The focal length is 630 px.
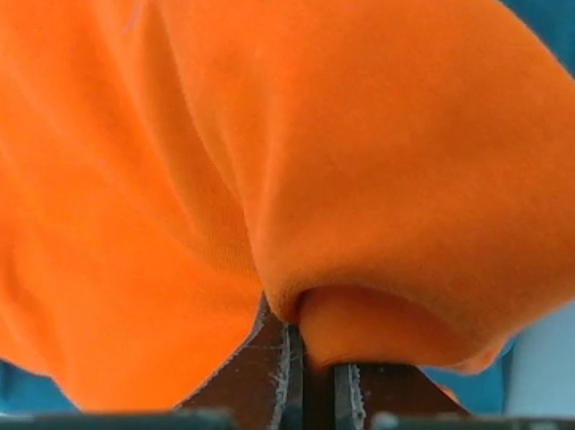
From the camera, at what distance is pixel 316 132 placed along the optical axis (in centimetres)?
10.0

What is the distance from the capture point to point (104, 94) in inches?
6.34

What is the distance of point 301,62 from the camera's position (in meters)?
0.102

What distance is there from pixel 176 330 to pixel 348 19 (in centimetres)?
9.6

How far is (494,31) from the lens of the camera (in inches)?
3.91

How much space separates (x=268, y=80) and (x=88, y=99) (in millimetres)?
75

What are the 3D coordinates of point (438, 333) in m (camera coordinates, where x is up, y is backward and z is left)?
(-0.018, -0.096, -0.024)

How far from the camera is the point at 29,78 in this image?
172 mm

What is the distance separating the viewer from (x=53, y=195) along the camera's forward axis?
0.193 metres

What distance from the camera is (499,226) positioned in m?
0.091

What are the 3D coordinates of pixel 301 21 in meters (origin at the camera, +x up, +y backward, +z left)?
(0.032, -0.104, -0.003)

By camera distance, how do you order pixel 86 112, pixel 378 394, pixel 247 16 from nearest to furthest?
pixel 378 394, pixel 247 16, pixel 86 112

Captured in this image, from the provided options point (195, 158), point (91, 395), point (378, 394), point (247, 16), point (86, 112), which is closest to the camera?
point (378, 394)

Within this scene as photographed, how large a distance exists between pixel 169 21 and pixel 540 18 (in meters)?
0.168

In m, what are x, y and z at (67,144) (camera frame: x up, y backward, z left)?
(0.020, -0.178, 0.061)

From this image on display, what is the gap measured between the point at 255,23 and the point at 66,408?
0.190m

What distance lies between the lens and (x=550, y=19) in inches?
9.11

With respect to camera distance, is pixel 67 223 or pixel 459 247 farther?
pixel 67 223

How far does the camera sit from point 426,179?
9.5 cm

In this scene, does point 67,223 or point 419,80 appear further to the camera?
point 67,223

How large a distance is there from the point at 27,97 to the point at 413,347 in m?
0.134

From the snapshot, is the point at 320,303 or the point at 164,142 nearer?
the point at 320,303
